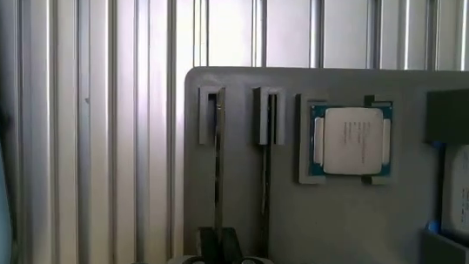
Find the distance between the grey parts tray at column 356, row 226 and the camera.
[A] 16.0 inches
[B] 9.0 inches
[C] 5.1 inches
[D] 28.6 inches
[B] 9.0 inches

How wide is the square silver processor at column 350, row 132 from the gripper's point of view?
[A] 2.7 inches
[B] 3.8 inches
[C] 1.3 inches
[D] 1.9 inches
[D] 1.9 inches

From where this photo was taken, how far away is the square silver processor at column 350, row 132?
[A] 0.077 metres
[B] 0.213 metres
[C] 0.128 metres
[B] 0.213 metres

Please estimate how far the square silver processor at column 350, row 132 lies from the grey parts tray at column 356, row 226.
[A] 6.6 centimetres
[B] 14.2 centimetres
[A] 6.6 centimetres

